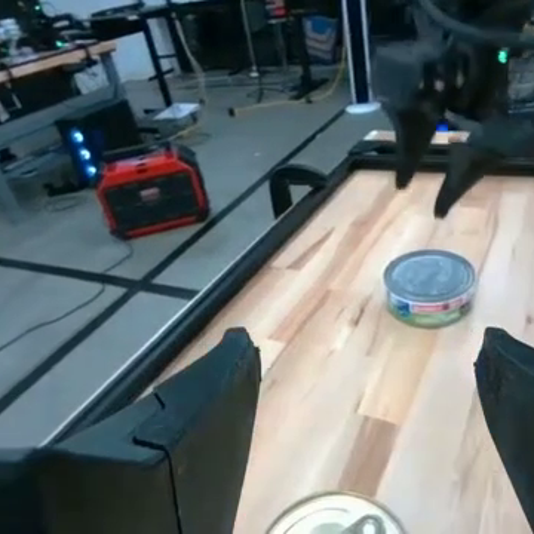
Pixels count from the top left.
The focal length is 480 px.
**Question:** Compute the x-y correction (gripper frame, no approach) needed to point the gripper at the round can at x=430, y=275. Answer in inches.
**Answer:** right by 3.8 in; down by 4.3 in

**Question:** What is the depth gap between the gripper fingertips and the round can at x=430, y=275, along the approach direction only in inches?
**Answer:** 13.7 in

